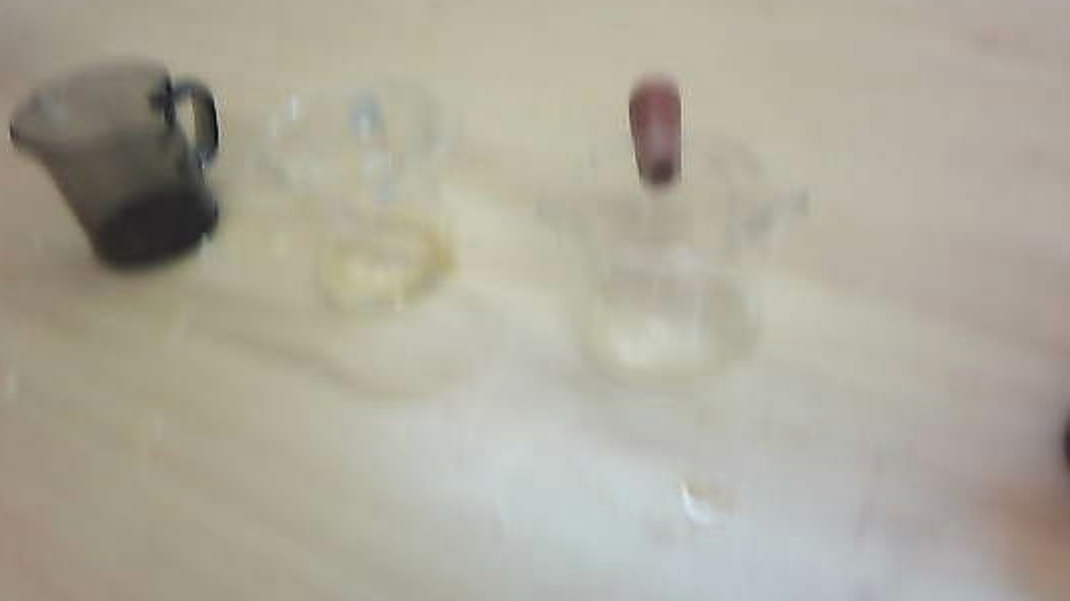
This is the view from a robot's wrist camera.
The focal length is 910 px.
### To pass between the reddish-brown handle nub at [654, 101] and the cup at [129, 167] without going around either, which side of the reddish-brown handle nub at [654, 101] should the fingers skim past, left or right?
left

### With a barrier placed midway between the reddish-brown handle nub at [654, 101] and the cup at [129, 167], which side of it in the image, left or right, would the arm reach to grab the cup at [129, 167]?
left

